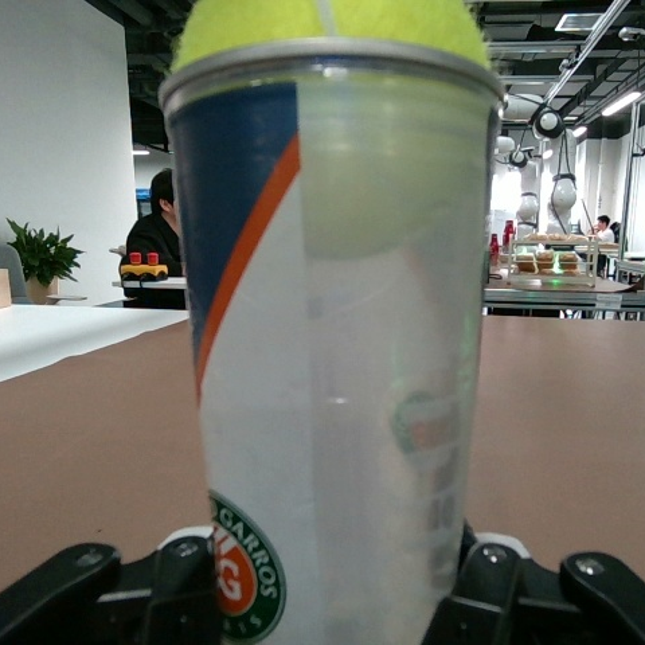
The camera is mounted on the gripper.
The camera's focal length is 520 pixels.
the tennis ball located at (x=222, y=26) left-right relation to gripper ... left
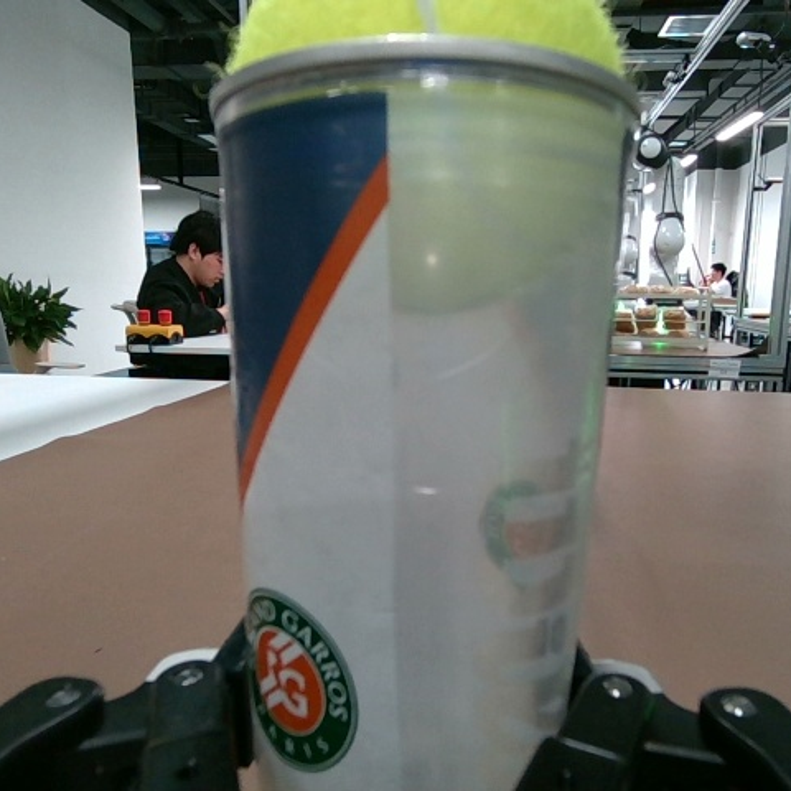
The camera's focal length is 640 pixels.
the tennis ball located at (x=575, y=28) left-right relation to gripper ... right
